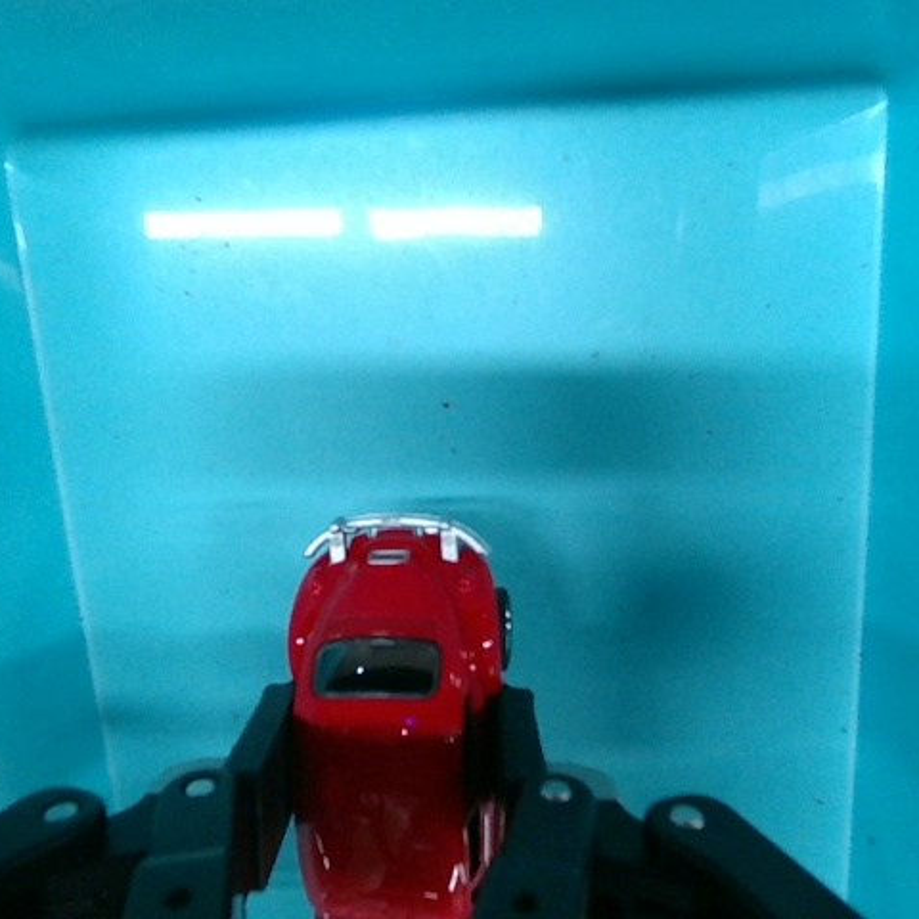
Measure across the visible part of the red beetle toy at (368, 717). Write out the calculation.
True size ~ 3.5 cm
Opposite edges: (293, 717), (485, 717)
Size in the image = 485 - 293 = 192 px
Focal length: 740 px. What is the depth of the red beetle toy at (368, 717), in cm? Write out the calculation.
Distance from the camera = focal length * true size / size in the image = 740 * 3.5 / 192 = 13.5 cm
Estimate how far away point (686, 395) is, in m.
0.195
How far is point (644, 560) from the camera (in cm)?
20.5
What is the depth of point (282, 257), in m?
0.189
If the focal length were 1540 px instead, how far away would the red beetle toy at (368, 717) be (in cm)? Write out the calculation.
Distance from the camera = focal length * true size / size in the image = 1540 * 3.5 / 192 = 28.1 cm
